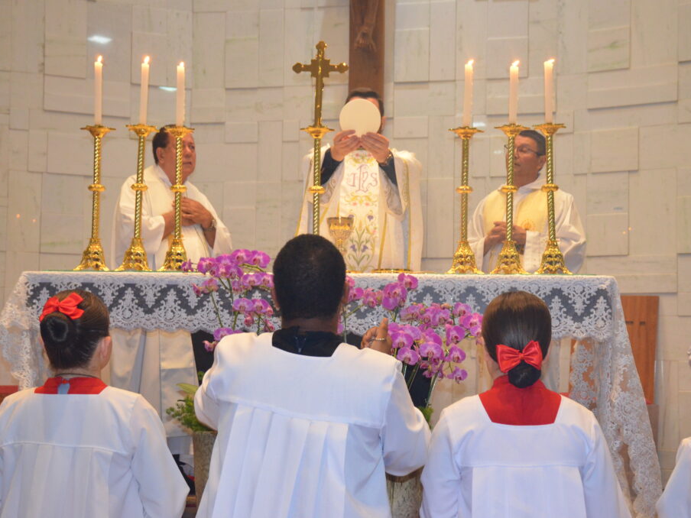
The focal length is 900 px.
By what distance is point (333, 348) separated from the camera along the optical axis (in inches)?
93.9

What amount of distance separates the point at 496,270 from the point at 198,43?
433 centimetres

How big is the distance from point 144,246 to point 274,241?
221 centimetres

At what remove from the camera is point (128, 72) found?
24.4 ft

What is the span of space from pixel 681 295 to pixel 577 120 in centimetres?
155

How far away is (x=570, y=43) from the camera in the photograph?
275 inches

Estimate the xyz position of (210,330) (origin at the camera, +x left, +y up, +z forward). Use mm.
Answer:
(629, -333, 4194)

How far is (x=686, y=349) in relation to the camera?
6475mm

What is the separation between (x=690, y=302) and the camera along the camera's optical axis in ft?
21.2

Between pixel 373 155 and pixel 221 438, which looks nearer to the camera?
pixel 221 438

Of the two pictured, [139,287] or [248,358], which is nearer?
[248,358]

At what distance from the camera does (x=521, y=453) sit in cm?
246

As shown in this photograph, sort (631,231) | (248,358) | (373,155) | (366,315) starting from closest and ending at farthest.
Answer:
(248,358), (366,315), (373,155), (631,231)

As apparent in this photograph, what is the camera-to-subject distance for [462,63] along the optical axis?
723 centimetres

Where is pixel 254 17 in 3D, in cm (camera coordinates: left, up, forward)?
(78, 206, 764)

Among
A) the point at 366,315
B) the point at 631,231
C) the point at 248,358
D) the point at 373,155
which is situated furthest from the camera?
the point at 631,231

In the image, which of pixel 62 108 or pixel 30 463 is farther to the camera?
pixel 62 108

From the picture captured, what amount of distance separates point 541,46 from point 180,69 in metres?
3.59

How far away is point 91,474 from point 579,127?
17.2 feet

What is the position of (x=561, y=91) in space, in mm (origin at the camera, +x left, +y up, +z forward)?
(-1682, 1307, 6975)

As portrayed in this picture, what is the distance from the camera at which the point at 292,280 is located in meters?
2.42

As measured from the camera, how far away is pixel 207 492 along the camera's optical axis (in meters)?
2.48

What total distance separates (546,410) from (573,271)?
317 cm
